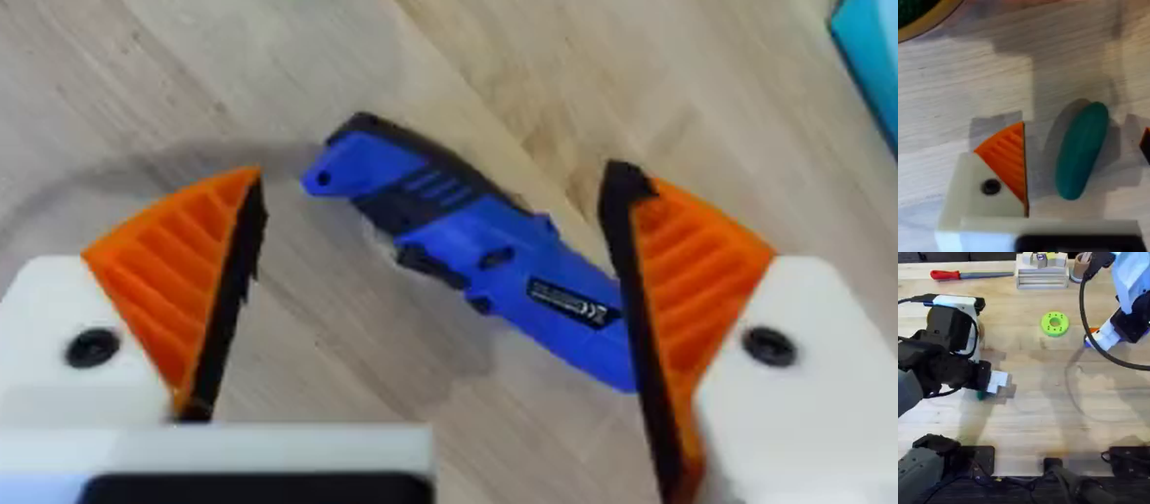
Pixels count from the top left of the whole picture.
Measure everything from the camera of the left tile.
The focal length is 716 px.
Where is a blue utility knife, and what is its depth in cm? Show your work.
Pixel: (472, 252)
Edges: (462, 293), (521, 208)
Apparent span = sqrt((521 - 462)^2 + (293 - 208)^2) = 103 px
Actual span: about 4.3 cm
Distance from the camera = focal length * actual span / apparent span = 716 * 4.3 / 103 = 29.9 cm
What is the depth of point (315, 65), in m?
0.327
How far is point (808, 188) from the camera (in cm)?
42.2
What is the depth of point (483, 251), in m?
0.285
